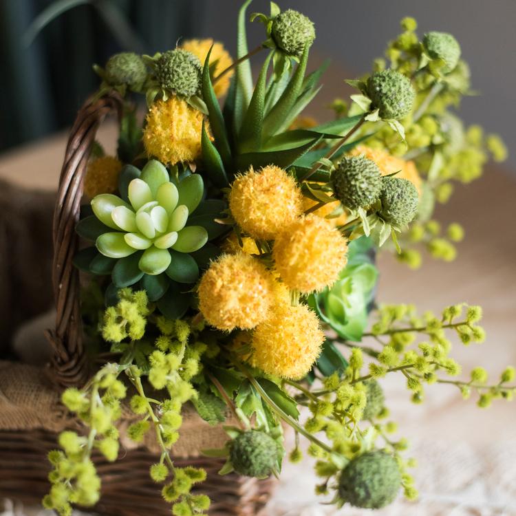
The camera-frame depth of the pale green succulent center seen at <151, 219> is 0.419 m.
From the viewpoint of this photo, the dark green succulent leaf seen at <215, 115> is 0.446 m away.
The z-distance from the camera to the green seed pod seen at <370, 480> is 0.368 m.
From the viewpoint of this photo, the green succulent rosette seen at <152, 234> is 0.425 m away.
